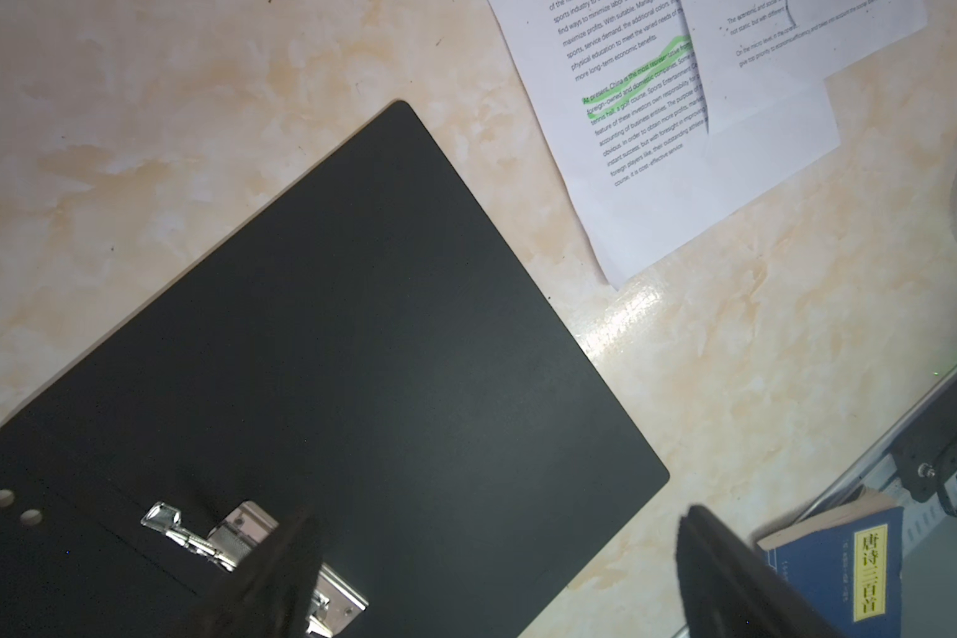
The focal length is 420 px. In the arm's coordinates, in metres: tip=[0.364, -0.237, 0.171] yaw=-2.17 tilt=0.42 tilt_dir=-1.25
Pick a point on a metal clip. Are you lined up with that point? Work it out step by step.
Metal clip: at (337, 603)
Where the gripper would land: (422, 345)
Gap right in the picture ≈ -0.054 m
Gap up in the picture ≈ -0.151 m
Picture right, in the arm's axes = (cos(yaw), sin(yaw)) = (cos(-2.17), sin(-2.17)) = (-0.564, -0.826)
Picture up, in the arm's axes = (-sin(yaw), cos(yaw)) = (0.826, -0.564)
Move = gap right × picture right + gap up × picture up = -0.054 × (-0.564, -0.826) + (-0.151) × (0.826, -0.564) = (-0.094, 0.130) m
Target = tip + move = (0.364, -0.237) + (-0.094, 0.130) = (0.270, -0.107) m
Distance to move = √((-0.094)² + 0.130²) = 0.160 m
Lined up (within 0.02 m)? 0.160 ≥ 0.02, so no
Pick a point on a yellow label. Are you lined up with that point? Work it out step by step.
Yellow label: at (871, 538)
Where the gripper would land: (422, 345)
Gap right in the picture ≈ 0.371 m
Gap up in the picture ≈ -0.179 m
Picture right, in the arm's axes = (cos(yaw), sin(yaw)) = (cos(-2.17), sin(-2.17)) = (-0.564, -0.826)
Picture up, in the arm's axes = (-sin(yaw), cos(yaw)) = (0.826, -0.564)
Move = gap right × picture right + gap up × picture up = 0.371 × (-0.564, -0.826) + (-0.179) × (0.826, -0.564) = (-0.357, -0.205) m
Target = tip + move = (0.364, -0.237) + (-0.357, -0.205) = (0.007, -0.442) m
Distance to move = √((-0.357)² + (-0.205)²) = 0.412 m
Lined up (within 0.02 m)? 0.412 ≥ 0.02, so no
